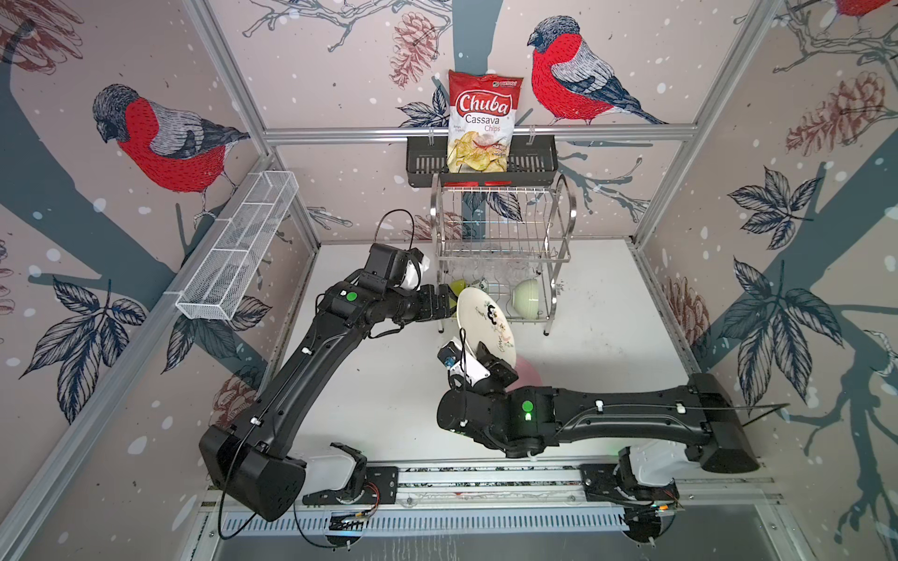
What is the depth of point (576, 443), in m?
0.458
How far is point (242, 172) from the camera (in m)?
0.909
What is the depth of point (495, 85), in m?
0.833
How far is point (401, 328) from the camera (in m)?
0.621
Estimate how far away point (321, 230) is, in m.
1.238
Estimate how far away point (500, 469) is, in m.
0.779
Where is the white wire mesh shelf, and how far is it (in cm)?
(222, 269), 74.8 cm
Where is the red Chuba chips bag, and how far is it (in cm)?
(484, 109), 84.4 cm
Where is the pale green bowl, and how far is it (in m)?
(526, 297), 0.905 m
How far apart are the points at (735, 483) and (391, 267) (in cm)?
89.3
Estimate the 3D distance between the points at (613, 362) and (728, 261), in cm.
38.1
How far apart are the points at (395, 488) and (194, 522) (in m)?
0.420
